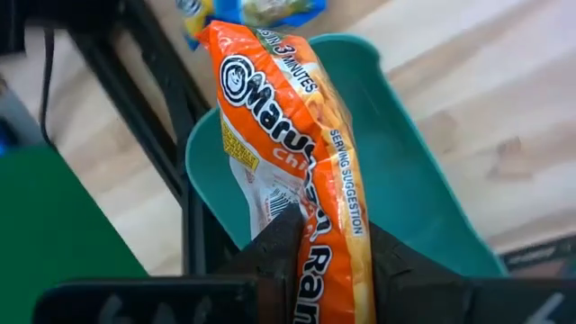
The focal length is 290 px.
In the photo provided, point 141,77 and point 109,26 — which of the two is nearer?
point 109,26

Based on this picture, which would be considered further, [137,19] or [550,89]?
[137,19]

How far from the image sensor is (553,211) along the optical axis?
24.7 cm

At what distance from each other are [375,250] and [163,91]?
9.29 inches

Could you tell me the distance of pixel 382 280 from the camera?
0.060m

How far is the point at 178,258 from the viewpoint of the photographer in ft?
1.146

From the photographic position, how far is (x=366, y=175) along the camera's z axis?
0.837 feet

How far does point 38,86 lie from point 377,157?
34.8 cm

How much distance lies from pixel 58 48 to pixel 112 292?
1.129ft

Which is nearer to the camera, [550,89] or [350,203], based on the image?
[350,203]

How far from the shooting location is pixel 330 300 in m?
0.070

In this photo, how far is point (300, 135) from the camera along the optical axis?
8.4 cm

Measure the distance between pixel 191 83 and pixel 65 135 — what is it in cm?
17.3

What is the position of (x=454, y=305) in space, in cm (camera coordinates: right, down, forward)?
(2.2, 1.9, 3.8)

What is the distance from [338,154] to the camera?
0.258 feet

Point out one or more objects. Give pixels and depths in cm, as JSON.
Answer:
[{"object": "orange Maruchan packet", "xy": [288, 135], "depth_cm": 8.7}]

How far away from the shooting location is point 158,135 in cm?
27.2

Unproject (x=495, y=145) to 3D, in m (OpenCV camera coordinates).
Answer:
(0.167, -0.016, 0.236)
